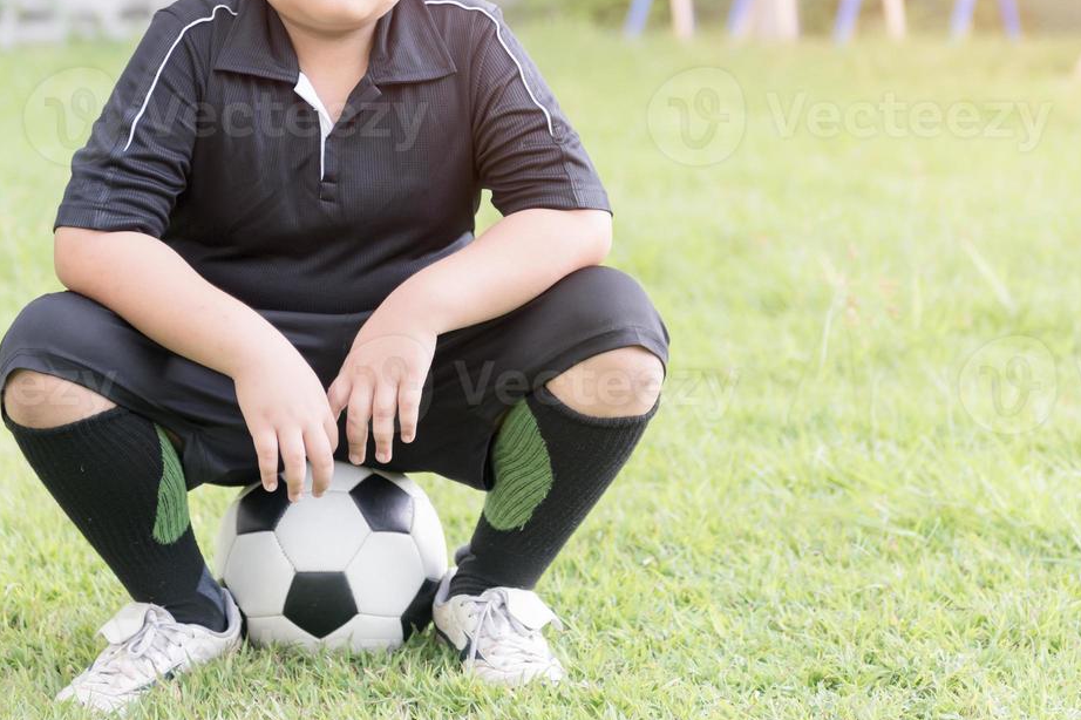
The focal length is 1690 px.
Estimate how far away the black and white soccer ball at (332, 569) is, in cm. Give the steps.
Endpoints: (214, 558), (449, 557)
Actual size ≈ 31.7 cm
Size in the image = √((449 - 214)² + (558 - 557)²) = 235 px
Depth = focal length × actual size / size in the image = 1690 × 31.7 / 235 = 228.0 cm
